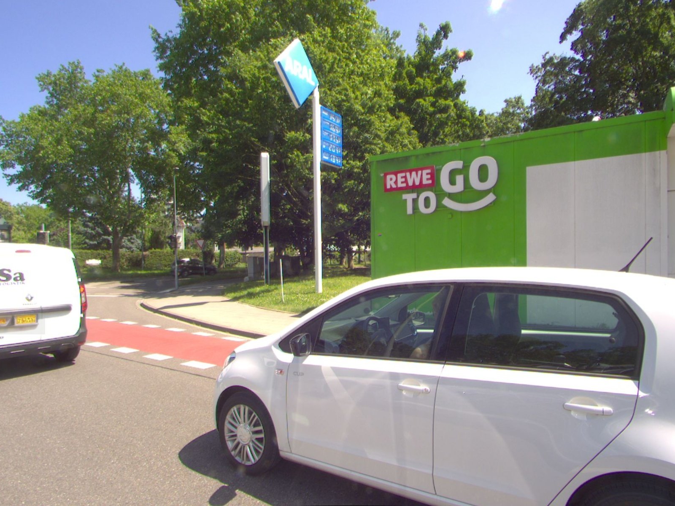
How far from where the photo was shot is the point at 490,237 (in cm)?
868

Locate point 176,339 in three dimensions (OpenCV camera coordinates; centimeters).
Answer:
(-325, 168, 845)

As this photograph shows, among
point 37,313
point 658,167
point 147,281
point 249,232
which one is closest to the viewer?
point 37,313

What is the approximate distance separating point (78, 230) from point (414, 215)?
207 ft

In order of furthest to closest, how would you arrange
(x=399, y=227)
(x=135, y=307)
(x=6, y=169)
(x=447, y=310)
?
(x=6, y=169), (x=135, y=307), (x=399, y=227), (x=447, y=310)

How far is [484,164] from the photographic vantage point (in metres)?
8.65

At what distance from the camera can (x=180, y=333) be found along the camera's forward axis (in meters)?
9.13

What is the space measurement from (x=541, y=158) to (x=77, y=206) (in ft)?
148

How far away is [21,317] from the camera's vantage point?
5.67 m

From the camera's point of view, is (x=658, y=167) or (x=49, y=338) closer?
(x=49, y=338)

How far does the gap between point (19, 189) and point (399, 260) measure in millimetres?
43221

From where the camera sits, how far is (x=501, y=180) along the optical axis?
8542 mm

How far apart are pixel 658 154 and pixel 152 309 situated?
45.3 ft

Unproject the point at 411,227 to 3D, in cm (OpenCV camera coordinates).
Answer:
(177, -58, 971)

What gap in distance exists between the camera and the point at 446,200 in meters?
9.11

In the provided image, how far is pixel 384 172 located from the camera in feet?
33.1

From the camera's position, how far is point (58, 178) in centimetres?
3469

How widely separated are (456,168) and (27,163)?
4052 cm

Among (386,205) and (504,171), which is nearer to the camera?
(504,171)

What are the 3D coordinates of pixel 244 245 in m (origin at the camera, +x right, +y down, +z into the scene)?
(-6.97, -0.56, 31.48)

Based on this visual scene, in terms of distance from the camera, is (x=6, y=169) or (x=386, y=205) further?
(x=6, y=169)

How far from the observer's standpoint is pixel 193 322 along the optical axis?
10.6 m

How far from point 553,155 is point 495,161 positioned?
42.4 inches
